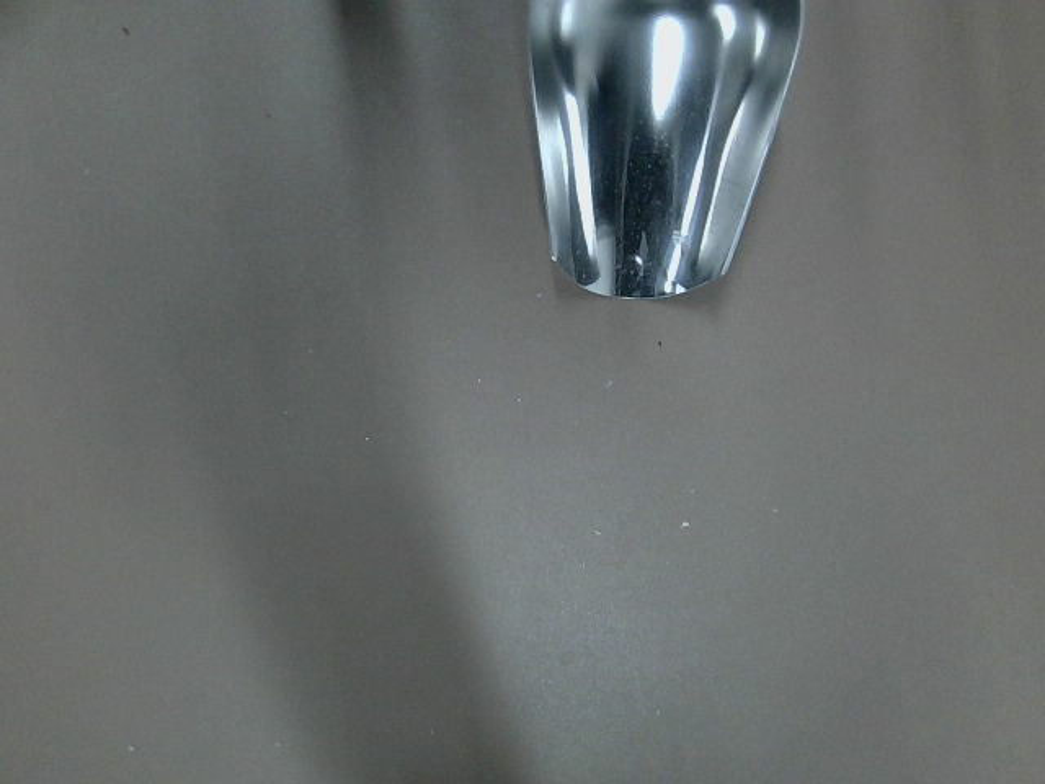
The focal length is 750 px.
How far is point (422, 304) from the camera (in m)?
0.317
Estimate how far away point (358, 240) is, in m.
0.313
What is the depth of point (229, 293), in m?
0.315
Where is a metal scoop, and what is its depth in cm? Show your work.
Location: (658, 93)
Edges: (541, 148), (768, 148)
Apparent size = 768 − 541 = 227 px
Actual size ≈ 8.7 cm
Distance from the camera = focal length × actual size / apparent size = 750 × 8.7 / 227 = 28.7 cm
